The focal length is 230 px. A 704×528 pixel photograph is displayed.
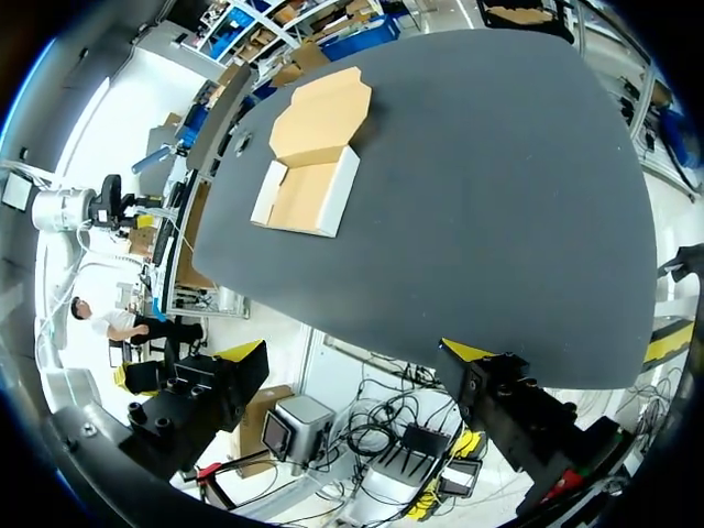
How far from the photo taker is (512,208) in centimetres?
22.0

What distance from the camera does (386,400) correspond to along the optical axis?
883 mm

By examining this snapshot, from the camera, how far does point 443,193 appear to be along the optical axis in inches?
10.66

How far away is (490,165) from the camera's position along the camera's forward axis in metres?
0.241

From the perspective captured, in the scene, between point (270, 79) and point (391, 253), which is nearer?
point (391, 253)

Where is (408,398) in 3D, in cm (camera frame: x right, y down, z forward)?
(22.4, 55.7, 83.1)

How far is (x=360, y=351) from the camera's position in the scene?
1067 mm

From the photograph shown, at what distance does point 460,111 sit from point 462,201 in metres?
0.161

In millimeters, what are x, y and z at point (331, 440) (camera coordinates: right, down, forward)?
(-114, 871, 903)

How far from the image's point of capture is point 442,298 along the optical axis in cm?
25.0

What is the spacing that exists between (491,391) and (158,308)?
5.583 feet

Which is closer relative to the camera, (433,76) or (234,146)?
(433,76)

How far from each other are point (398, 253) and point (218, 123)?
2.213 m

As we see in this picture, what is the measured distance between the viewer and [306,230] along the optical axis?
0.345 meters

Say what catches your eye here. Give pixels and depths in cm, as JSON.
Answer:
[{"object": "box", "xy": [307, 198], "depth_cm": 40.4}]

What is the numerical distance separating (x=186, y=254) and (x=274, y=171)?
1345 millimetres

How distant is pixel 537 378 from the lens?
17.1cm

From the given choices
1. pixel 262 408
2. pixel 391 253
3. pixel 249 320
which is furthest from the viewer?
pixel 249 320
